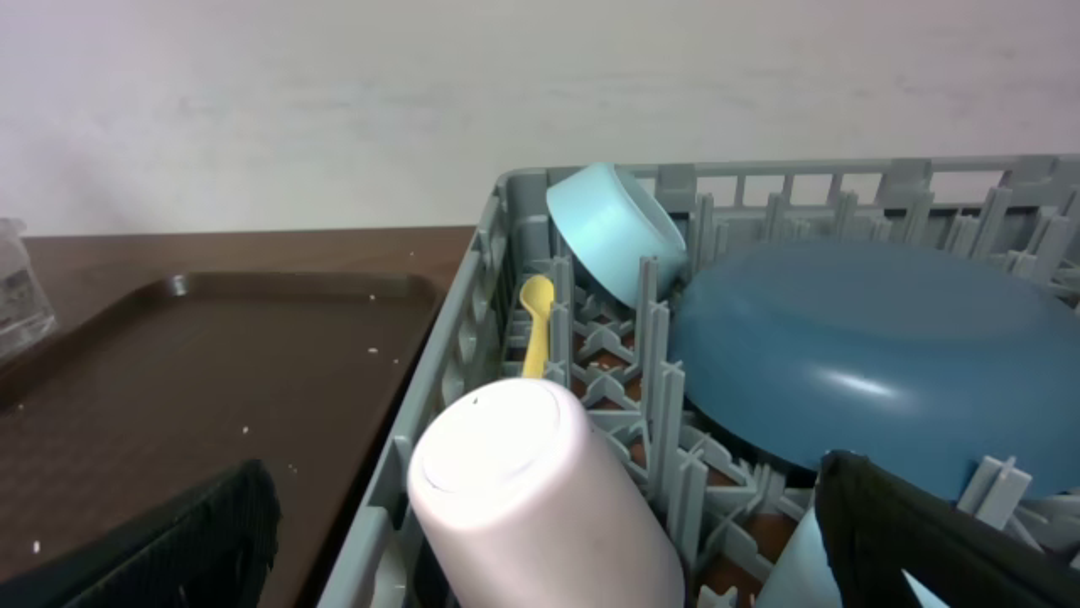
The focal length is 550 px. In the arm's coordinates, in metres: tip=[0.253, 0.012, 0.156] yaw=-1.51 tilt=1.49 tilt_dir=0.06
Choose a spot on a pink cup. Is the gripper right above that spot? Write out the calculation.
Pink cup: at (557, 524)
Spot straight below the gripper: below the picture
Offset right in the picture ≈ 0.002 m
Offset up in the picture ≈ 0.031 m
Picture right, in the arm's axes = (cos(yaw), sin(yaw)) = (cos(-1.51), sin(-1.51)) = (0.061, -0.998)
Picture up, in the arm's axes = (-sin(yaw), cos(yaw)) = (0.998, 0.061)
Move = offset right × picture right + offset up × picture up = 0.002 × (0.061, -0.998) + 0.031 × (0.998, 0.061) = (0.031, 0.000) m
Goal = tip + move = (0.253, 0.012) + (0.031, 0.000) = (0.284, 0.012) m
Length of the move = √(0.031² + 0.000²) = 0.031 m
Lined up (within 0.02 m)? 0.031 ≥ 0.02, so no
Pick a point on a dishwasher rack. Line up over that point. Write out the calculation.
Dishwasher rack: at (448, 362)
Spot straight below the gripper: below the picture
Offset right in the picture ≈ -0.047 m
Offset up in the picture ≈ 0.144 m
Picture right, in the arm's axes = (cos(yaw), sin(yaw)) = (cos(-1.51), sin(-1.51)) = (0.061, -0.998)
Picture up, in the arm's axes = (-sin(yaw), cos(yaw)) = (0.998, 0.061)
Move = offset right × picture right + offset up × picture up = -0.047 × (0.061, -0.998) + 0.144 × (0.998, 0.061) = (0.141, 0.056) m
Goal = tip + move = (0.253, 0.012) + (0.141, 0.056) = (0.394, 0.068) m
Length of the move = √(0.141² + 0.056²) = 0.152 m
Lined up already (within 0.02 m)? 0.152 ≥ 0.02, so no
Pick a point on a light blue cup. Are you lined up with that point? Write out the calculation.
Light blue cup: at (616, 228)
Spot straight below the gripper: below the picture
Offset right in the picture ≈ 0.046 m
Offset up in the picture ≈ 0.264 m
Picture right, in the arm's axes = (cos(yaw), sin(yaw)) = (cos(-1.51), sin(-1.51)) = (0.061, -0.998)
Picture up, in the arm's axes = (-sin(yaw), cos(yaw)) = (0.998, 0.061)
Move = offset right × picture right + offset up × picture up = 0.046 × (0.061, -0.998) + 0.264 × (0.998, 0.061) = (0.266, -0.030) m
Goal = tip + move = (0.253, 0.012) + (0.266, -0.030) = (0.519, -0.018) m
Length of the move = √(0.266² + (-0.030)²) = 0.268 m
Lined up (within 0.02 m)? 0.268 ≥ 0.02, so no
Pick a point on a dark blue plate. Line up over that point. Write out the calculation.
Dark blue plate: at (861, 372)
Spot straight below the gripper: below the picture
Offset right in the picture ≈ 0.126 m
Offset up in the picture ≈ 0.113 m
Picture right, in the arm's axes = (cos(yaw), sin(yaw)) = (cos(-1.51), sin(-1.51)) = (0.061, -0.998)
Picture up, in the arm's axes = (-sin(yaw), cos(yaw)) = (0.998, 0.061)
Move = offset right × picture right + offset up × picture up = 0.126 × (0.061, -0.998) + 0.113 × (0.998, 0.061) = (0.120, -0.119) m
Goal = tip + move = (0.253, 0.012) + (0.120, -0.119) = (0.373, -0.107) m
Length of the move = √(0.120² + (-0.119)²) = 0.169 m
Lined up already (within 0.02 m)? 0.169 ≥ 0.02, so no
